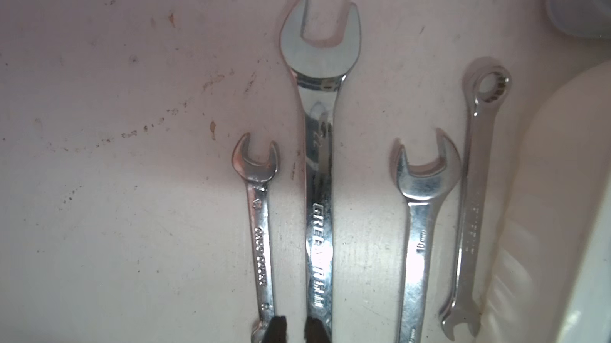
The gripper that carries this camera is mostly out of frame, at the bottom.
(1) How far must you still advance to be level with the small wrench @ [459, 311] in m?
Solution: 0.049
(2) left/right + up/down from the gripper's centerline to the chrome wrench @ [321, 68]
In m, please. Count right and up as positive.
Solution: [0.015, 0.079]
(3) State the lateral offset of the small wrench @ [459, 311] with respect to the gripper tips. In m, please. Positive means right.
Solution: 0.104
(4) How far forward, along the gripper's axis, is the chrome wrench @ [321, 68] from the tips of the jaws in m?
Solution: 0.094
